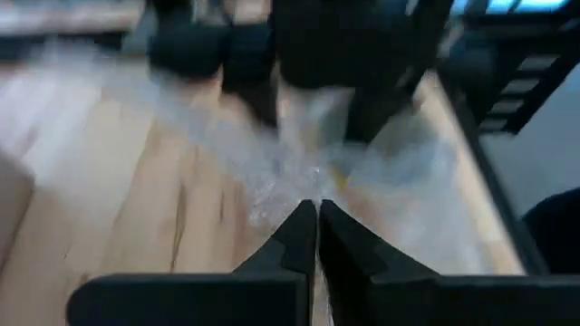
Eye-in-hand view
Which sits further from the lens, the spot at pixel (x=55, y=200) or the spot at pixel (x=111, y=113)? the spot at pixel (x=111, y=113)
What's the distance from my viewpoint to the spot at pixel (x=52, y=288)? 25.9 centimetres
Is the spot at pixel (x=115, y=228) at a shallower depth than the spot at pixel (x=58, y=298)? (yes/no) no
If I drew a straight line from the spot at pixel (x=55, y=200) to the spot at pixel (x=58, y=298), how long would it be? 11.8 centimetres
